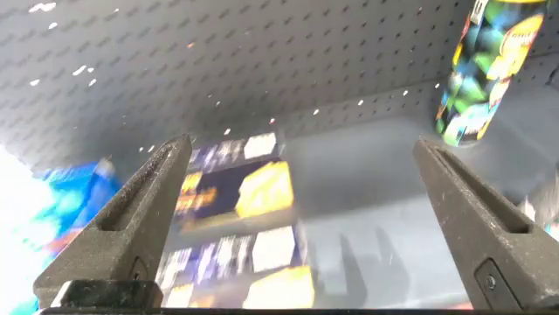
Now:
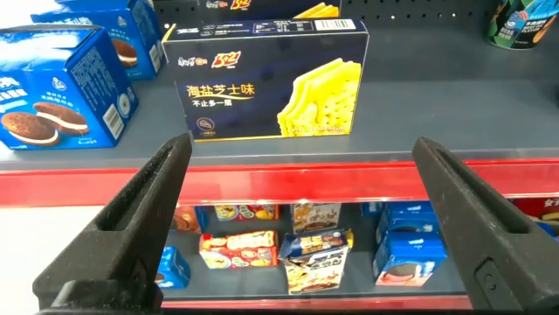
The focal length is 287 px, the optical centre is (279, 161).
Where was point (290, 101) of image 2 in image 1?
[246, 298]
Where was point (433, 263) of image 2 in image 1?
out of view
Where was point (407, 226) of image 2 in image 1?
hidden
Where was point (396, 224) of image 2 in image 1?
hidden
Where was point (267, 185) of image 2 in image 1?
out of view
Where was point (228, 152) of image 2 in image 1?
out of view
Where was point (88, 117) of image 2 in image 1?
out of view
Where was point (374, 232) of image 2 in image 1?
hidden
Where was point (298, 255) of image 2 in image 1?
out of view
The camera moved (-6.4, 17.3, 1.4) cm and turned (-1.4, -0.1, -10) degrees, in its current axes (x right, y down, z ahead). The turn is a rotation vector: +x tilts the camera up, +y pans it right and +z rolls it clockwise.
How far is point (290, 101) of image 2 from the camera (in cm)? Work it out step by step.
Same point in image 1: (246, 298)
Lens distortion: small
Corrected for the turn = (246, 298) rotated by (1.4, 0.1, 10) degrees = (224, 282)
Shift in y = 282 - 101 = 181 px
Pixels from centre = 282 - 161 = 121 px
Depth = (focal length * move down - pixels from centre * move ahead) / shift = (287 * 17.3 - 121 * 1.4) / 181 = (4965.1 - 169.4) / 181 = 4795.7 / 181 = 26.5 cm
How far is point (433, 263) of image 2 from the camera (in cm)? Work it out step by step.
Same point in image 1: out of view, so can't triangulate
Depth by eye: about 51.0 cm
